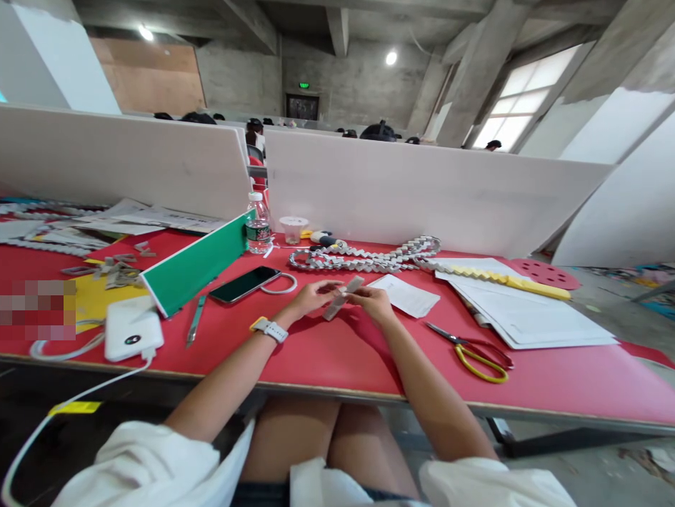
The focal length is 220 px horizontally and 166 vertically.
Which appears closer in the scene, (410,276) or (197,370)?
(197,370)

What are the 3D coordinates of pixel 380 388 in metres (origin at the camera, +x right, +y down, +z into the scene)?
(0.067, 0.277, 0.346)

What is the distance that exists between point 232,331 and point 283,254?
0.320 meters

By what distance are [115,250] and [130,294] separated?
21.0 centimetres

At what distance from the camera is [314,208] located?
2.388 ft

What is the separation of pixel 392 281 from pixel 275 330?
34.0 cm

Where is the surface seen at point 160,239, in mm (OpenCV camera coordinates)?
(-509, -51, 619)

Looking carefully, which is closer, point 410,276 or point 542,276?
point 410,276

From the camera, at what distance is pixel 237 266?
570 millimetres

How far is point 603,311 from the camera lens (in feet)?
6.027

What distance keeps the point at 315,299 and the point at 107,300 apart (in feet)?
1.410

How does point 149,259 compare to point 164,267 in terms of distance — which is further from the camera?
point 149,259

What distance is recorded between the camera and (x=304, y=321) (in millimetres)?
442

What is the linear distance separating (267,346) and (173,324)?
20.7 centimetres

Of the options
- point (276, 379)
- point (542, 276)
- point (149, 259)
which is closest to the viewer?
point (276, 379)

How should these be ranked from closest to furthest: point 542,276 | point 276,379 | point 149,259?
point 276,379, point 149,259, point 542,276

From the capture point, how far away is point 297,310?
15.45 inches

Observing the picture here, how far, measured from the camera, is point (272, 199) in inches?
28.10

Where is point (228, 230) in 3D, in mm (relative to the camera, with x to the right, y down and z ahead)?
(-265, -74, 531)

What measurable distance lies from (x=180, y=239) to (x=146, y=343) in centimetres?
41.8

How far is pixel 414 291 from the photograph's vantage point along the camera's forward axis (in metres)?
0.555

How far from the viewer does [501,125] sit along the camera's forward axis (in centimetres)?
456.4

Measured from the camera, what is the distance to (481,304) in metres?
0.537
